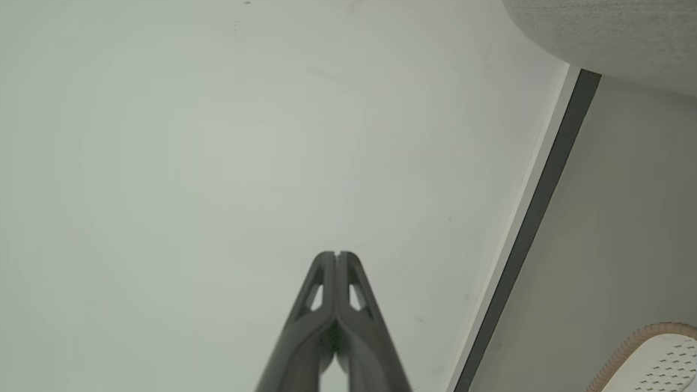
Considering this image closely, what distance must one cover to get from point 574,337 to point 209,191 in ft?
2.358

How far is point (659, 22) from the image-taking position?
20.5 centimetres

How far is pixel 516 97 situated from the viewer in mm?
649

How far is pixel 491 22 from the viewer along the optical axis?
23.50 inches

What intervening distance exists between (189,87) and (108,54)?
123 mm

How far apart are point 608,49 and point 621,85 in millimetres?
426

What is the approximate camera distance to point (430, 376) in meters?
0.937

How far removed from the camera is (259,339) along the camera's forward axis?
0.837 meters

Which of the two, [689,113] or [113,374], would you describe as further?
[113,374]

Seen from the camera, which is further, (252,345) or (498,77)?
(252,345)

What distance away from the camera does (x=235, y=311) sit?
2.612ft

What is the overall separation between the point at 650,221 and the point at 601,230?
3.47 inches

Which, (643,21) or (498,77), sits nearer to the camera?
(643,21)

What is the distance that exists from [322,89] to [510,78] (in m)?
0.315

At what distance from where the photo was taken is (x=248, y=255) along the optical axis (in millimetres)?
738

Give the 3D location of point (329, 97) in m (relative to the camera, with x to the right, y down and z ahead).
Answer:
(-0.033, -0.161, 0.623)

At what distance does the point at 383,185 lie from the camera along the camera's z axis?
27.39 inches

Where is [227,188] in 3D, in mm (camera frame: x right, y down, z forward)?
(-224, -13, 675)

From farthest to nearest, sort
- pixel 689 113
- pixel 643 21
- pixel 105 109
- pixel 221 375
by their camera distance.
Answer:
pixel 221 375
pixel 105 109
pixel 689 113
pixel 643 21

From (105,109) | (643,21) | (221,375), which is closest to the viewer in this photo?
(643,21)

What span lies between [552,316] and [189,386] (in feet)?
2.893

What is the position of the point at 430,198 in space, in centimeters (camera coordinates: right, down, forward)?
(15.9, 0.6, 71.6)

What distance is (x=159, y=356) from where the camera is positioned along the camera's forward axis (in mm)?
835
